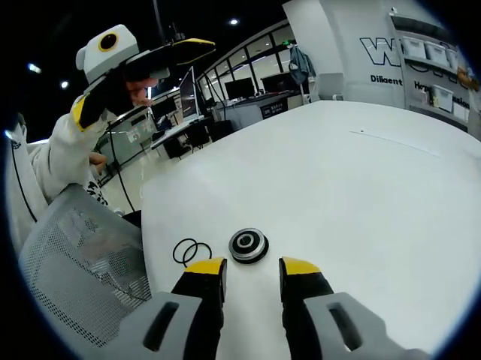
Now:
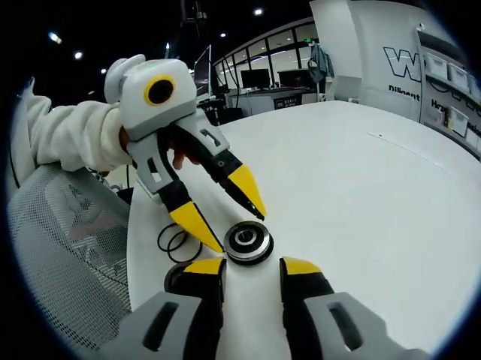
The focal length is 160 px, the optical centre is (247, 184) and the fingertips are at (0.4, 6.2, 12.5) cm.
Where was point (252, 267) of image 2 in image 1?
[251, 267]
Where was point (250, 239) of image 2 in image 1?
[249, 242]
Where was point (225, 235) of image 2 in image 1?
[229, 242]
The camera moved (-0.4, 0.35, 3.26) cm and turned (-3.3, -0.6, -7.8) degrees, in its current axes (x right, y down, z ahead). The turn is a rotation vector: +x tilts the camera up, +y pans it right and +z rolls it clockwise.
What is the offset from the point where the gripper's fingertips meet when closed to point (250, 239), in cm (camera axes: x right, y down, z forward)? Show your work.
In image 1: (249, 242)
Lens distortion: small
Without the rotation = (249, 242) rotated by (3.3, 0.6, 7.8) degrees = (243, 232)
Disparity in x = 243 − 250 = -7 px, too small to triangulate
Depth by eye ≈ 13.3 cm
Right of the camera ≈ 0.2 cm
Down from the camera ≈ 4.8 cm
From the fingertips = (right, down, depth) − fingertips = (0.2, 4.8, 13.3) − (0.4, 6.2, 12.5) = (-0.2, -1.4, 0.8) cm
Between the fingers? maybe
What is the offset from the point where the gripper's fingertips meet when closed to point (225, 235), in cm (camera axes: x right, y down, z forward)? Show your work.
In image 1: (229, 242)
Lens distortion: small
Without the rotation = (229, 242) rotated by (3.3, 0.6, 7.8) degrees = (224, 229)
Disparity in y = 229 − 235 = -6 px, too small to triangulate
Depth by eye ≈ 14.1 cm
Right of the camera ≈ -2.0 cm
Down from the camera ≈ 4.7 cm
From the fingertips = (right, down, depth) − fingertips = (-2.0, 4.7, 14.1) − (0.4, 6.2, 12.5) = (-2.4, -1.5, 1.6) cm
Between the fingers? no
